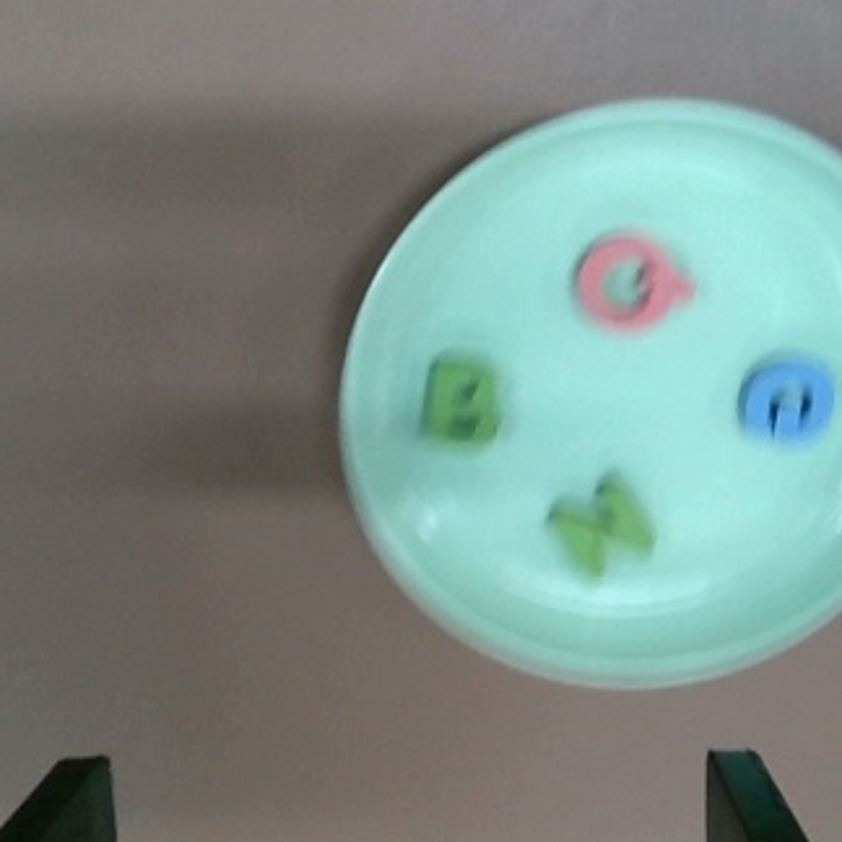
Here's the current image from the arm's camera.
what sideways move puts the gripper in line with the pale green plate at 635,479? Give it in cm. Right 6.9 centimetres.
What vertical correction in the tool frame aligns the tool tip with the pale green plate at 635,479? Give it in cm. Up 1.0 centimetres.
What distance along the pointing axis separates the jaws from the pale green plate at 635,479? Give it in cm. Around 19.7 centimetres.
